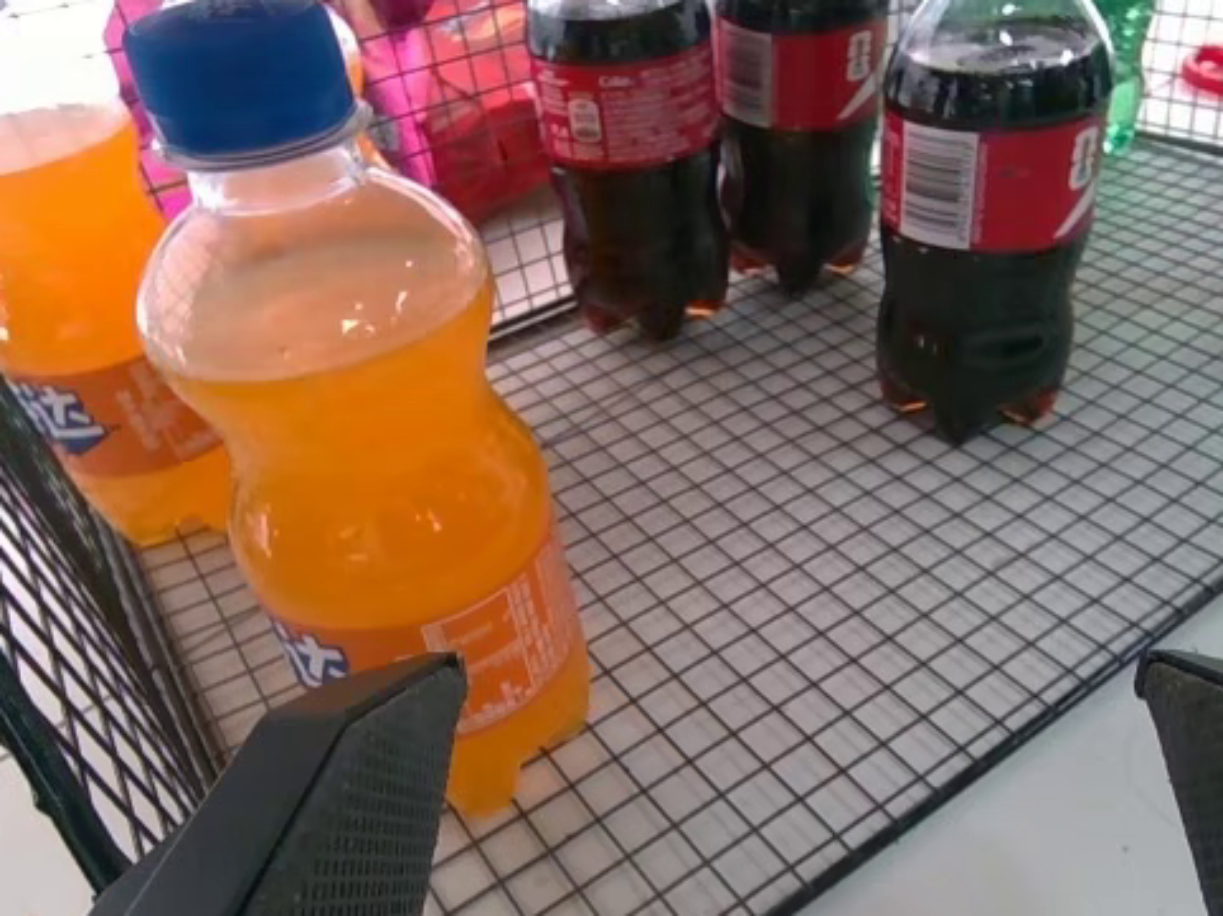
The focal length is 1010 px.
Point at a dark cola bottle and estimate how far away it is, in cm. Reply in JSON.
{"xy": [622, 64], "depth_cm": 30.5}
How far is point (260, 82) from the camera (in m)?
0.14
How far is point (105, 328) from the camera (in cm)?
26.4
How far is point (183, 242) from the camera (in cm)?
15.3
